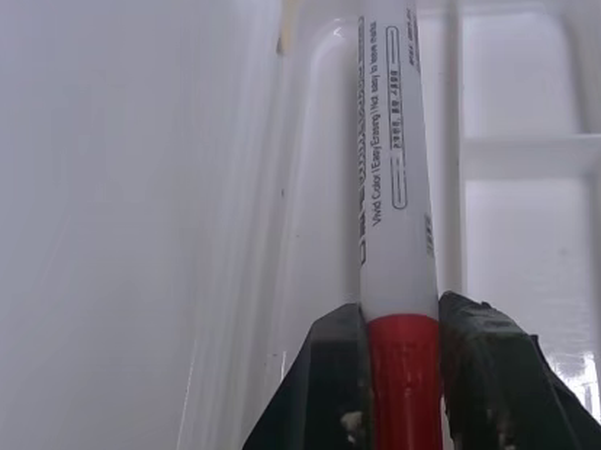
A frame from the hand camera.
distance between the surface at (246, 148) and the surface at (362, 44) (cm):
4.2
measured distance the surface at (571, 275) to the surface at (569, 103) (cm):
5.0
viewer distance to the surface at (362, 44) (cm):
13.7
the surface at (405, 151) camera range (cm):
11.5
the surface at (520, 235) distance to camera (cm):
13.6
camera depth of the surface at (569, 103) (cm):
15.0
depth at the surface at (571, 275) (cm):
12.9
